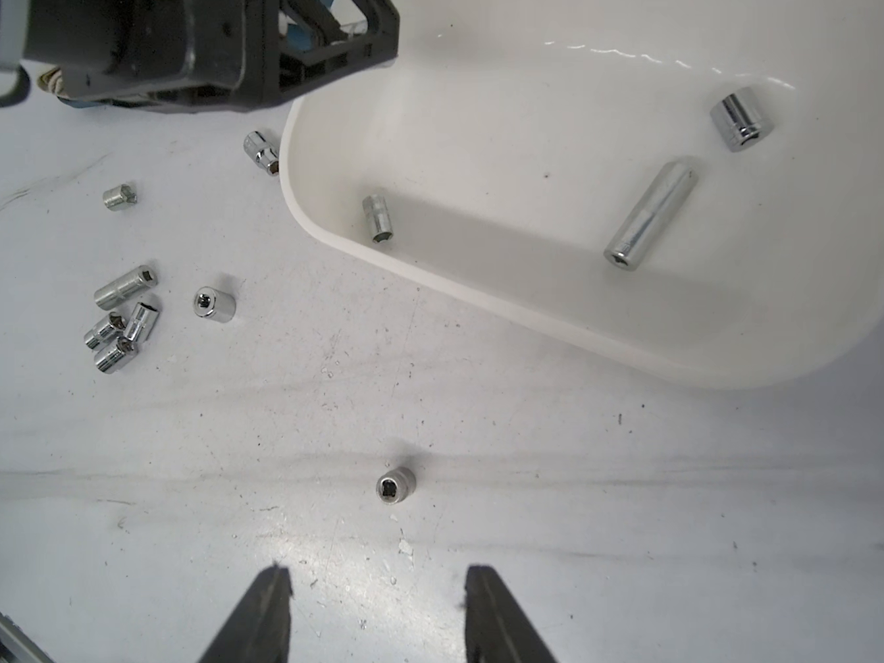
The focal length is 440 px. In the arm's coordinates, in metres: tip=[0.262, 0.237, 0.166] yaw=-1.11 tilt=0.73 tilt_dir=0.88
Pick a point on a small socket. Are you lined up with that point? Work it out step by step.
Small socket: at (395, 484)
Going straight down, the gripper lands at: (478, 495)
Offset right in the picture ≈ -0.038 m
Offset up in the picture ≈ 0.006 m
Picture right, in the arm's axes = (cos(yaw), sin(yaw)) = (cos(-1.11), sin(-1.11)) = (0.445, -0.896)
Picture up, in the arm's axes = (-sin(yaw), cos(yaw)) = (0.896, 0.445)
Move = offset right × picture right + offset up × picture up = -0.038 × (0.445, -0.896) + 0.006 × (0.896, 0.445) = (-0.012, 0.037) m
Goal = tip + move = (0.262, 0.237) + (-0.012, 0.037) = (0.250, 0.274) m
Distance to move = √((-0.012)² + 0.037²) = 0.039 m
Lined up (within 0.02 m)? 0.039 ≥ 0.02, so no
